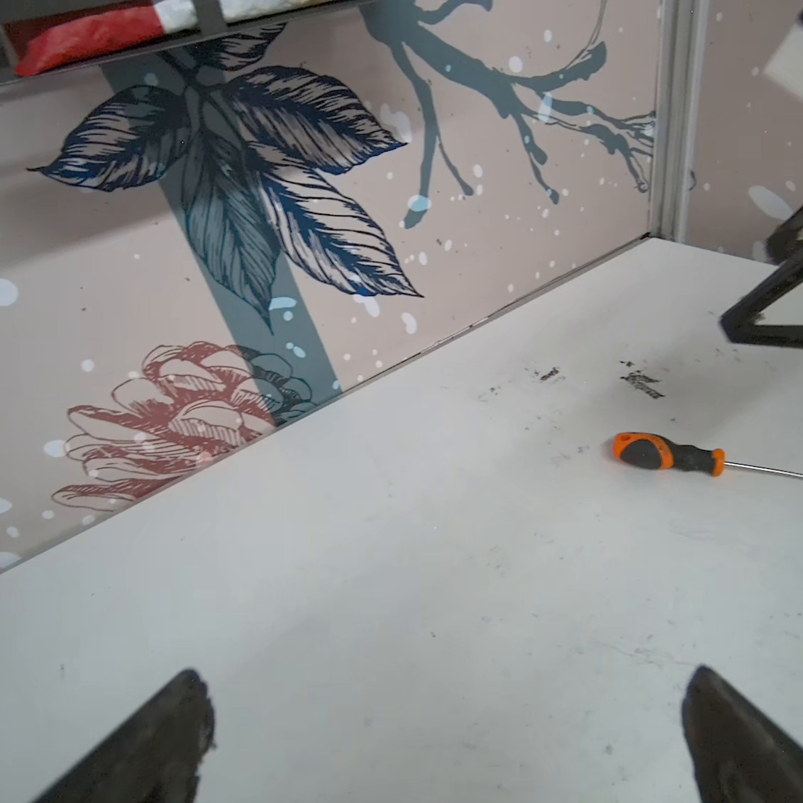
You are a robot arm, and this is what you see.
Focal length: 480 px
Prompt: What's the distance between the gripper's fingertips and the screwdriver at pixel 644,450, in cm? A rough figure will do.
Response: 32 centimeters

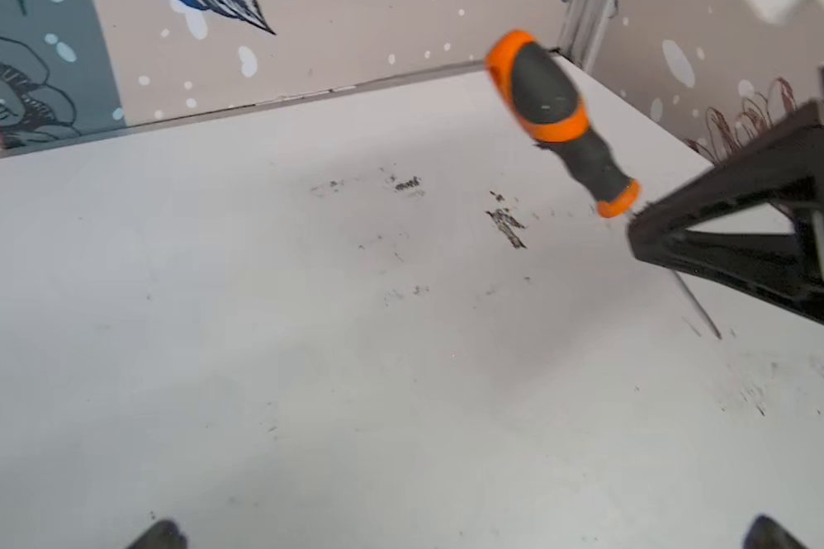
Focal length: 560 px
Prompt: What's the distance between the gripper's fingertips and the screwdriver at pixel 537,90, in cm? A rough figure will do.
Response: 15 centimeters

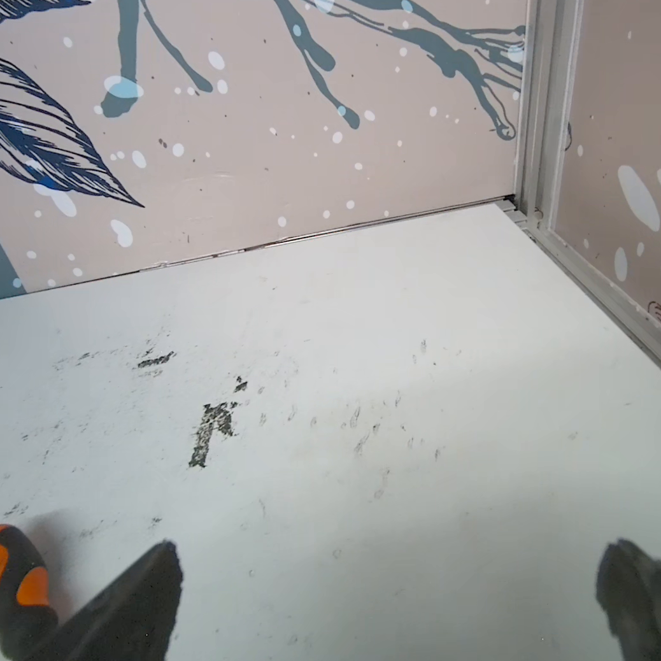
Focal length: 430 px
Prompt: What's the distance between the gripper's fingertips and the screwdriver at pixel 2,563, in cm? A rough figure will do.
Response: 20 centimeters

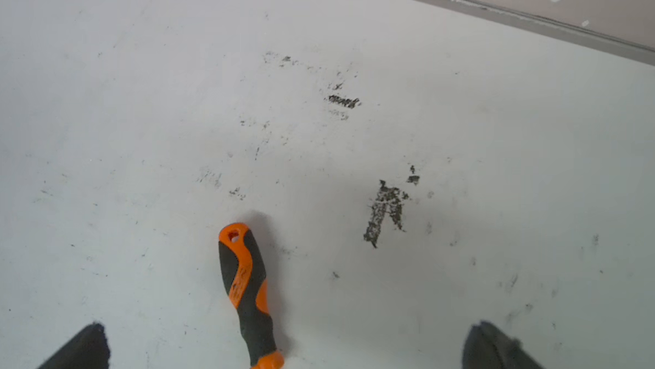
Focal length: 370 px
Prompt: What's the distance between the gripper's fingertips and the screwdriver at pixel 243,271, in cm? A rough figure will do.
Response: 12 centimeters

